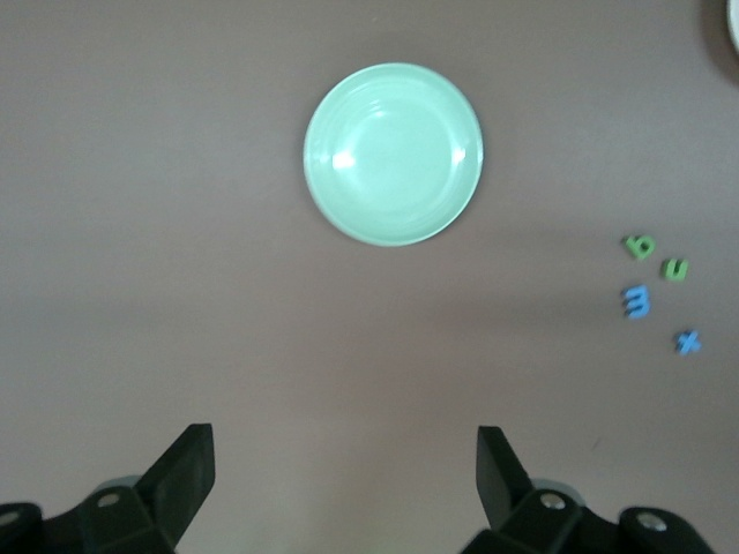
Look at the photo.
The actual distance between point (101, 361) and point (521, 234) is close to 572mm.
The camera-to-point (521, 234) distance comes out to 542mm.
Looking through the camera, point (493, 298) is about 560mm away.
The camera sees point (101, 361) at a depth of 596mm.
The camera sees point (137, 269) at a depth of 568mm.
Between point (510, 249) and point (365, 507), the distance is 408mm.
